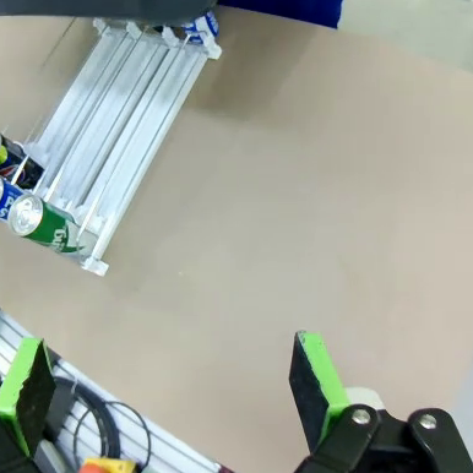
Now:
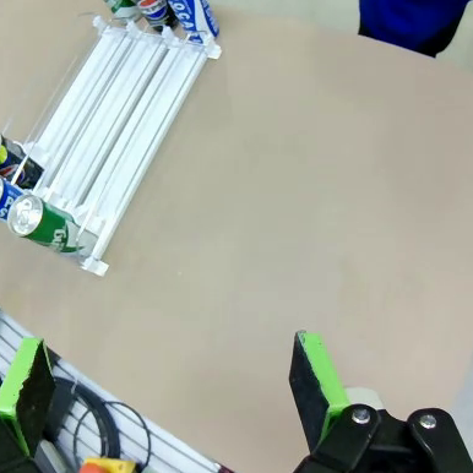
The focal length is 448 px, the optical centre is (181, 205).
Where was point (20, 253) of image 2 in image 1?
[20, 253]
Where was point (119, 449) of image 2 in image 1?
[119, 449]
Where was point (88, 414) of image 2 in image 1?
[89, 414]
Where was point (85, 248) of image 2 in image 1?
[85, 248]
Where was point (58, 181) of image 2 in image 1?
[58, 182]
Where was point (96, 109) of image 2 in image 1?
[96, 109]
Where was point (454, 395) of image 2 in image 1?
[453, 394]
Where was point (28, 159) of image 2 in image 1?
[29, 159]
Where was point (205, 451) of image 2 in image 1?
[205, 451]
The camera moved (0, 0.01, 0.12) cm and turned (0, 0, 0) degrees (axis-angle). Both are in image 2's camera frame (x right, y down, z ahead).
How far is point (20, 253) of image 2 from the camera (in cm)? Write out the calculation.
In image 1: (20, 253)
Lens distortion: too large to triangulate
Depth by eye ≈ 66.8 cm
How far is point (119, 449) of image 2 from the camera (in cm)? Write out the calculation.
In image 1: (119, 449)
Lens distortion: too large to triangulate
Depth by eye ≈ 65.7 cm
